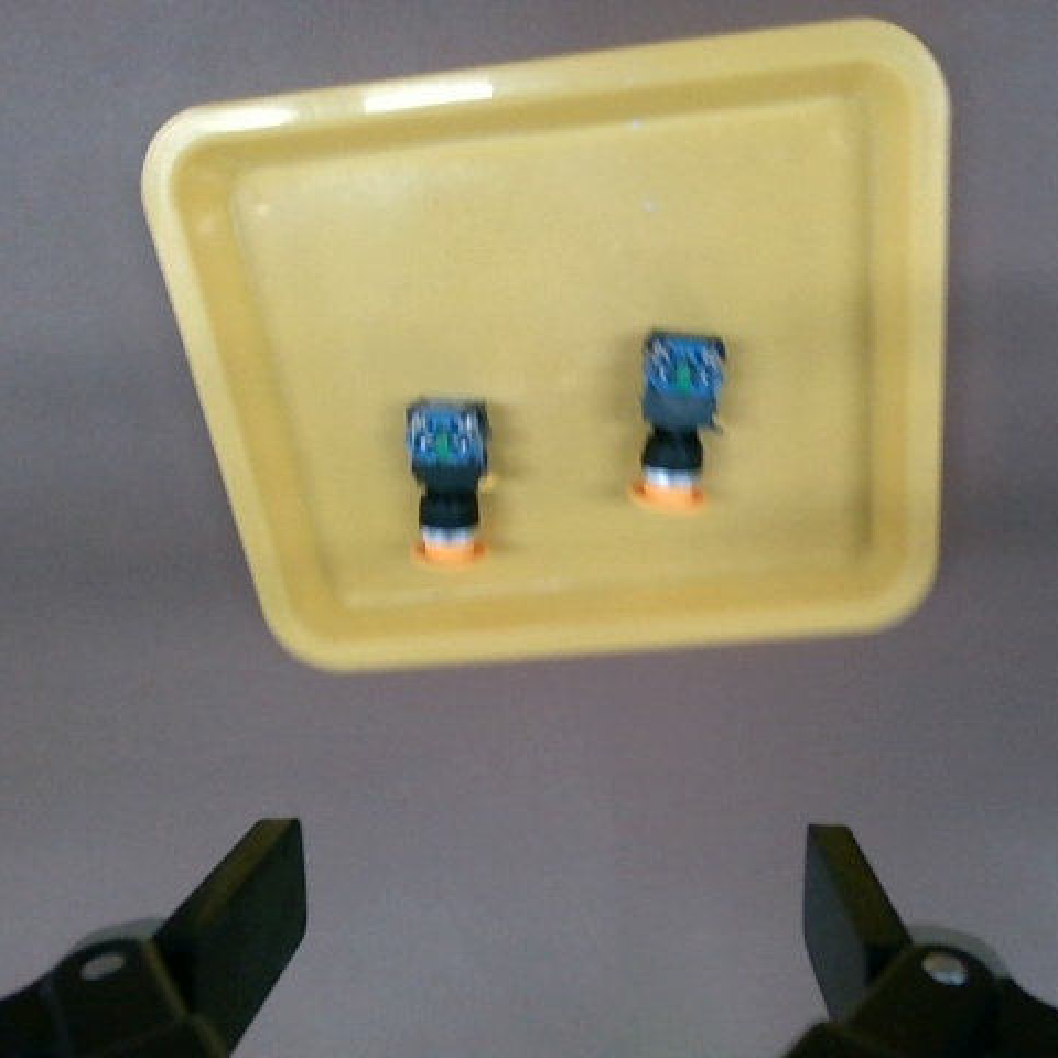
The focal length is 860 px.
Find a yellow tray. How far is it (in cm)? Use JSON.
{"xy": [574, 199], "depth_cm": 37.6}
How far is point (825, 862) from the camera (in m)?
0.134
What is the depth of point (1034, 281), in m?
0.381
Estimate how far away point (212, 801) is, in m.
0.506
